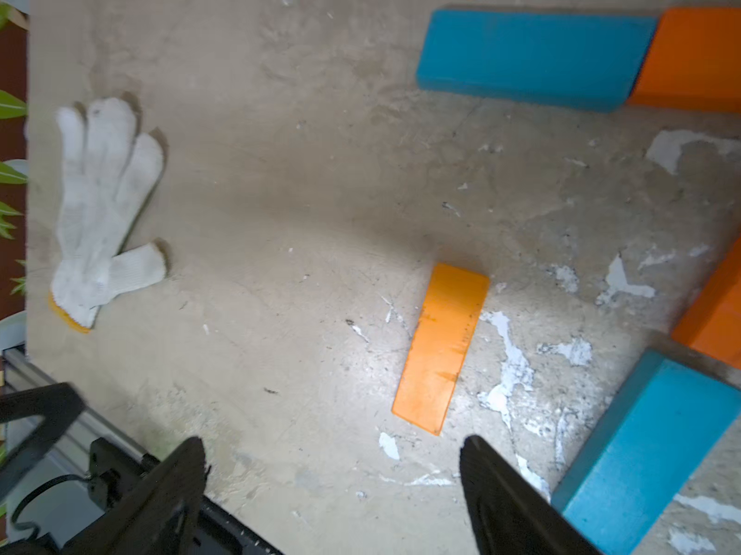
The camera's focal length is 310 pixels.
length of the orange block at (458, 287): 8.6 centimeters
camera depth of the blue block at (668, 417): 13.3 centimeters
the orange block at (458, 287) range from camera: 16.2 centimeters
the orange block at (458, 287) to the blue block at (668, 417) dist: 9.7 centimeters
